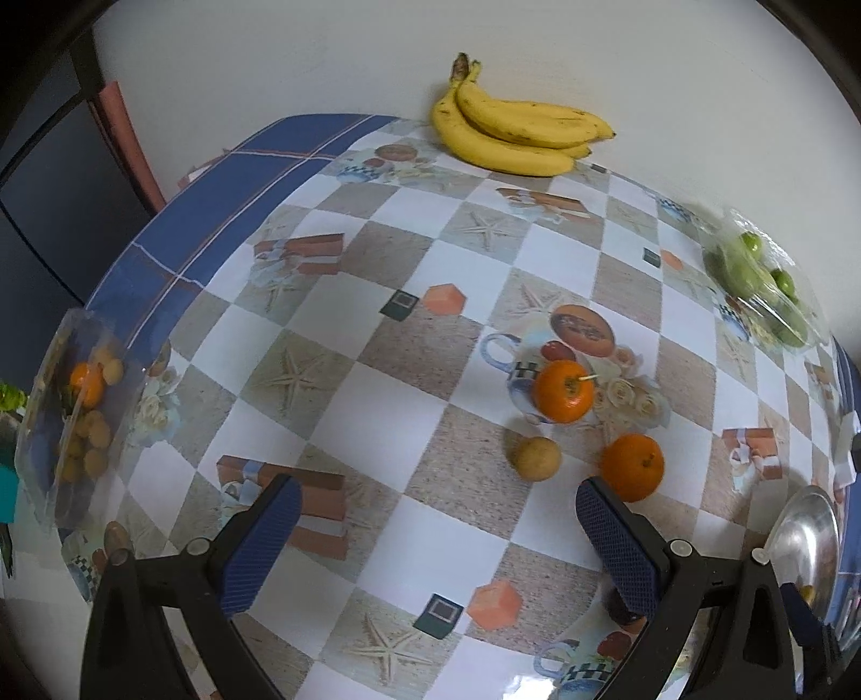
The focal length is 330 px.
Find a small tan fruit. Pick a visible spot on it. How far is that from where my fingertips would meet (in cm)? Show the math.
Where the fingertips would meet: pixel (435, 465), depth ≈ 13.1 cm
Small tan fruit: pixel (536, 458), depth ≈ 16.7 cm
Ahead = object depth - fingertip depth = 16.7 - 13.1 = 3.6 cm
Right of the fingertips ≈ 5.3 cm
Down from the fingertips ≈ 0.7 cm
Total distance = √(ahead² + right² + down²) = √(3.6² + 5.3² + 0.7²) = 6.4 cm
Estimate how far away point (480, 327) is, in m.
0.224
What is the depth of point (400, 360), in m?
0.214
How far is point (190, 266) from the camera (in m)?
0.259
